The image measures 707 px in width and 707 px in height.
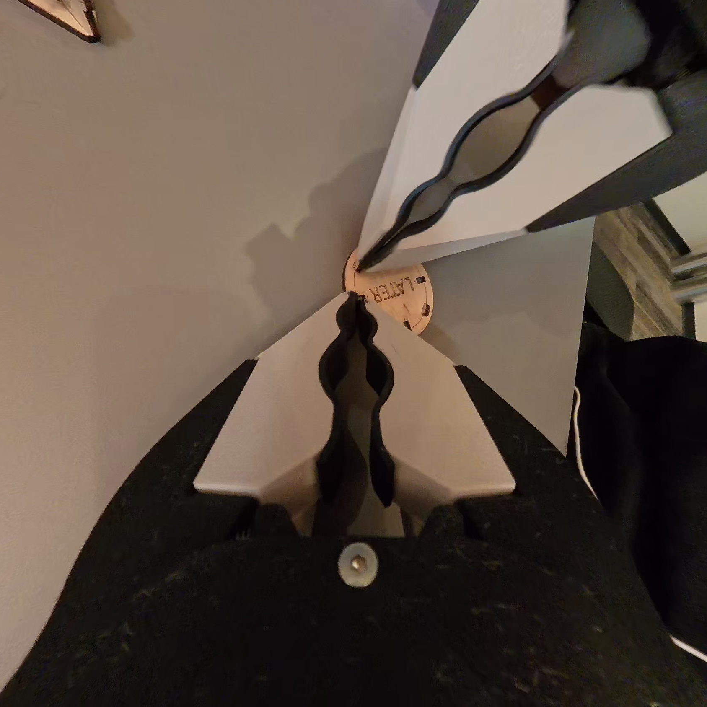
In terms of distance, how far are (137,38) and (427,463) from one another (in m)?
0.185

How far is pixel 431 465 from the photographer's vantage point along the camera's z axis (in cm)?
7.0

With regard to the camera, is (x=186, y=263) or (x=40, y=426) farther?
(x=186, y=263)

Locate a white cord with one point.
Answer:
[580, 441]

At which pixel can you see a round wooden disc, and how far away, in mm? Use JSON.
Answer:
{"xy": [401, 293], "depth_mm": 168}

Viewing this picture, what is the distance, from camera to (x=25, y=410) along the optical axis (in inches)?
3.85

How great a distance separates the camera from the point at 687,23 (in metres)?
0.072

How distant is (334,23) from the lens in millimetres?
179

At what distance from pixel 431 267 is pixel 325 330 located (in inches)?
3.98

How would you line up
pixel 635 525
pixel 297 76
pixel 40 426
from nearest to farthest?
pixel 40 426 < pixel 297 76 < pixel 635 525

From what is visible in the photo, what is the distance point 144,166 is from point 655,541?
300mm

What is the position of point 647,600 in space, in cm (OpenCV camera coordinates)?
(4.4, 3.6, 5.1)

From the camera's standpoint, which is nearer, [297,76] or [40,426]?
[40,426]

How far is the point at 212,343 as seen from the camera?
0.124 meters

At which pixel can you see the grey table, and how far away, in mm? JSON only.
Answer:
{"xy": [135, 237], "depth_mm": 117}

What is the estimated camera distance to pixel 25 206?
0.104 m

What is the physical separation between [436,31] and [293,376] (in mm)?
105

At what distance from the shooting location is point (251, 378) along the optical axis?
92 millimetres

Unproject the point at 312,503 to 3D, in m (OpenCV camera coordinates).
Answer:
(-0.009, 0.032, 0.074)

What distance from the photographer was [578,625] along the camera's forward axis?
46 mm
